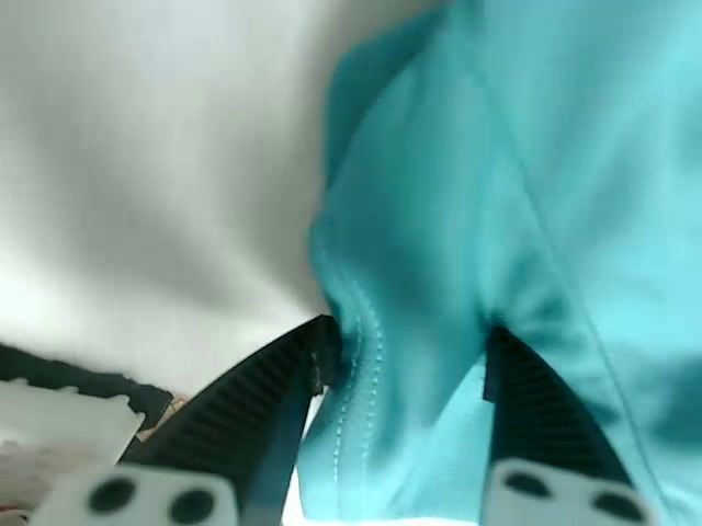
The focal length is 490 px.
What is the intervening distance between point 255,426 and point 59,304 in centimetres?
6.6

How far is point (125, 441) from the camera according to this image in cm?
13.3

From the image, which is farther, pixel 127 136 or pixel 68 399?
pixel 68 399

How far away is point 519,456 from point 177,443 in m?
0.06

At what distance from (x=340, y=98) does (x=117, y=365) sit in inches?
3.70

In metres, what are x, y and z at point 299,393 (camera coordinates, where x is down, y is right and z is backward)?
(0.028, -0.014, -0.108)

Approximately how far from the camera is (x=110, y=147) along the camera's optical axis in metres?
0.10

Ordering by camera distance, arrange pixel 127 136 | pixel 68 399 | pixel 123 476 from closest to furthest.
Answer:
pixel 123 476 < pixel 127 136 < pixel 68 399

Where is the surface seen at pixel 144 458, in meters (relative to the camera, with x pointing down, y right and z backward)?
(0.033, -0.036, -0.083)

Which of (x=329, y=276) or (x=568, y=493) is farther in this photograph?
(x=329, y=276)

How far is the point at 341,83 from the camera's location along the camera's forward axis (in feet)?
0.28

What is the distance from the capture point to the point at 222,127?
91 mm

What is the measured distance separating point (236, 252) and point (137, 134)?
3.0cm

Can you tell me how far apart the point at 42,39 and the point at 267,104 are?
0.137 ft

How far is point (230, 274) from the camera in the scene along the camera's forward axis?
0.11 metres

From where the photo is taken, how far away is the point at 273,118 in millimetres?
89

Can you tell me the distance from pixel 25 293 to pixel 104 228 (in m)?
0.03

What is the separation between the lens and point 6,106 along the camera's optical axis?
0.10 m

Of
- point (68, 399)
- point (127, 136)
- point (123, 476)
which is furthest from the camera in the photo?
point (68, 399)

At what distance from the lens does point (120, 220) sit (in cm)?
10.6

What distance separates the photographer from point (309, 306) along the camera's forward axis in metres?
0.11

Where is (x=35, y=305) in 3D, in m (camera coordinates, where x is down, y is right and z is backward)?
(0.010, -0.081, -0.124)
